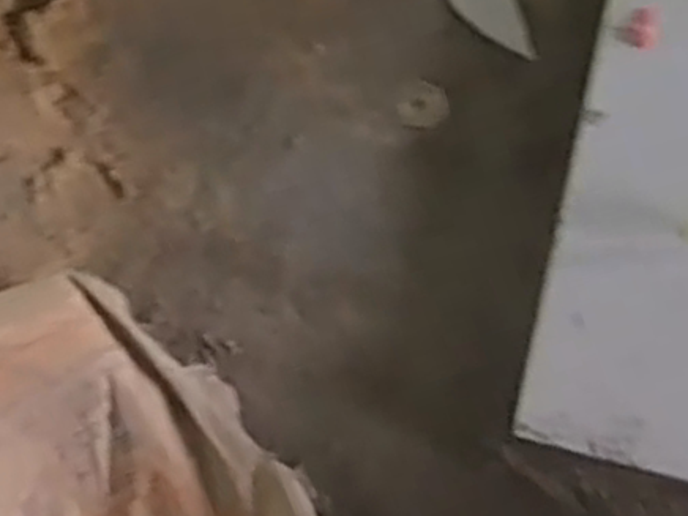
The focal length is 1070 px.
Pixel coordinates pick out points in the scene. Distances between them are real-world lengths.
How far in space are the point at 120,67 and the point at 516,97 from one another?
713 millimetres

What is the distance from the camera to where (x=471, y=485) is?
1.601m

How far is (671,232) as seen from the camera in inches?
66.90

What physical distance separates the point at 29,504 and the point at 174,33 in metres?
1.006

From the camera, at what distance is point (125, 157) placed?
185.9 cm

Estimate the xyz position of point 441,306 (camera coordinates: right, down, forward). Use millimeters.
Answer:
(151, 80, 1701)

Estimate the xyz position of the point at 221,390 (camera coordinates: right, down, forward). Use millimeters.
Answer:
(-187, 202, 1602)

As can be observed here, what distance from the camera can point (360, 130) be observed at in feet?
6.193

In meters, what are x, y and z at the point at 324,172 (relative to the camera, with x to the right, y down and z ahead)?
(-0.036, -0.142, 1.856)

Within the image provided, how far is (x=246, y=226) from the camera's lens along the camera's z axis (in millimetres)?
1819

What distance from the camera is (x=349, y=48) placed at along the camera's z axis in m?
1.988

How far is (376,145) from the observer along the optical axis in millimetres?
1866

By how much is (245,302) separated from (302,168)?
266 mm

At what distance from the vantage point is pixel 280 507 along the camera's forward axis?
4.937ft

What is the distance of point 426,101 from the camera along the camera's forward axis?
1.872 m

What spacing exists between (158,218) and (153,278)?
0.112 m
